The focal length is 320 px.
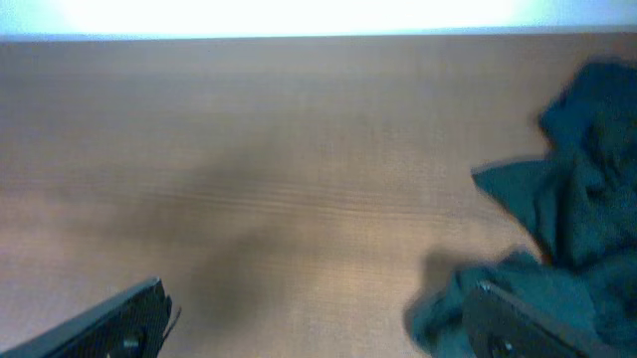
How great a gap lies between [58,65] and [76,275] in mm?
515

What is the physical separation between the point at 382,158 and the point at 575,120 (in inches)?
9.72

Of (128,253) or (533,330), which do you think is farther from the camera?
(128,253)

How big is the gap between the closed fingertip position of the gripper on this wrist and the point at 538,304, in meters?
0.23

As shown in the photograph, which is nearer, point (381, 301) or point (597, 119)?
point (381, 301)

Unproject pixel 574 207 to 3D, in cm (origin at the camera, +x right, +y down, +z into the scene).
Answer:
(25.3, 2.8, 31.2)

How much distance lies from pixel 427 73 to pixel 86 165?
1.752 feet

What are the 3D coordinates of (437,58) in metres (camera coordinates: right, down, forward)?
(0.208, -0.206, 0.551)

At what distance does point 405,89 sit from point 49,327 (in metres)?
0.53

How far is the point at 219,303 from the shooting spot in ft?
1.03

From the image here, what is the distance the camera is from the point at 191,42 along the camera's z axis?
65.4 centimetres

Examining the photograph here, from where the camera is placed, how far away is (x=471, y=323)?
92 mm

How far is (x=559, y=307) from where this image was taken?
240mm

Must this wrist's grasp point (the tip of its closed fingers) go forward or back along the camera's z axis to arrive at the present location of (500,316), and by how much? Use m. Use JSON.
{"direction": "back", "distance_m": 0.017}

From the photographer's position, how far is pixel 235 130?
47.2cm

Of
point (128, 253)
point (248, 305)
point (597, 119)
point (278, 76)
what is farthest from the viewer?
point (278, 76)

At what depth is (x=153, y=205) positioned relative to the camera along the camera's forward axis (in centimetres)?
39.7

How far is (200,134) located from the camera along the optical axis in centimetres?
47.2

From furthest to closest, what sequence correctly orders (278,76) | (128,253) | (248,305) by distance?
(278,76) > (128,253) > (248,305)

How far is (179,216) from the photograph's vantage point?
0.38 m

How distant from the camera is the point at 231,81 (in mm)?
555

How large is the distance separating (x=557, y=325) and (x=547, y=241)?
0.31 meters

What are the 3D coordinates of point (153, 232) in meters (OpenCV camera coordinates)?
(-0.187, 0.063, 0.372)

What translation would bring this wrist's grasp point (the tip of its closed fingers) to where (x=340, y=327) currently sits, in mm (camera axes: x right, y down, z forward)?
(23, 101, 198)

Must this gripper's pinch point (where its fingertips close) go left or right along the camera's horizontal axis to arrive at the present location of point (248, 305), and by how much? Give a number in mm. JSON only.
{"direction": "left", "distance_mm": 65}

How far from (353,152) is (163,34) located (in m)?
0.53

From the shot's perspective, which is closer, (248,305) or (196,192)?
(248,305)
